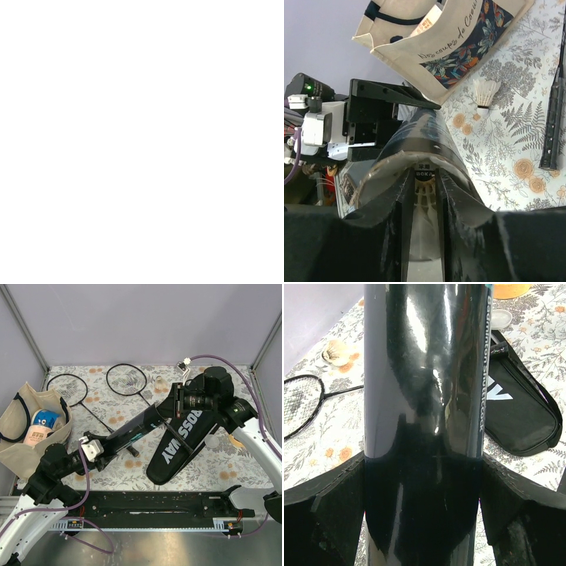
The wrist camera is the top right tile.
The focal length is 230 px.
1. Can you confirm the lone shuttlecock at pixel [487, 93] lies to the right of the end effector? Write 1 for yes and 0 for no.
1
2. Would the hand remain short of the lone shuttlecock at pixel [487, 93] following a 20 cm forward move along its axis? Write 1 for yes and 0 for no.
1
